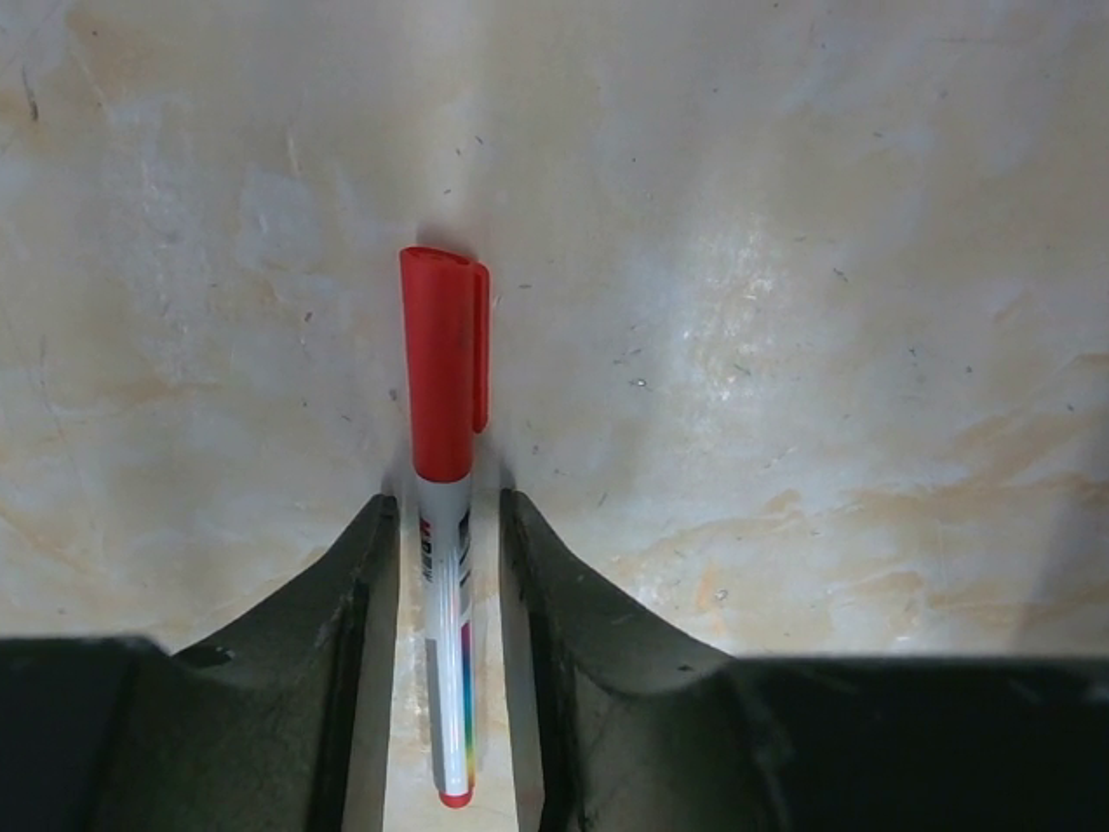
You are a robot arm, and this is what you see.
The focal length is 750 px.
> What depth would a depth sensor at the camera report for the red cap at (444, 279)? Use cm. Just the number.
12.2
> In the real world, how wide is the red cap at (444, 279)? Use cm. Just the number.
1.4
